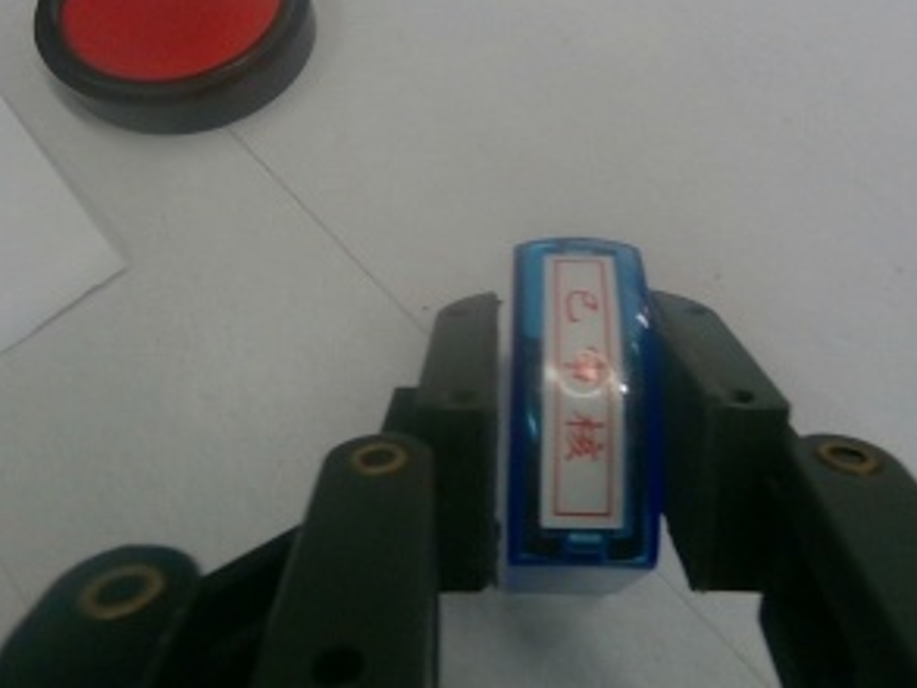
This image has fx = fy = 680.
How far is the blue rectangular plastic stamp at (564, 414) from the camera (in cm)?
9.0
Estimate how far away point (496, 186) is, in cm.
17.0
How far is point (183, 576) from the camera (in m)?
0.059
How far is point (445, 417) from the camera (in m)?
0.076
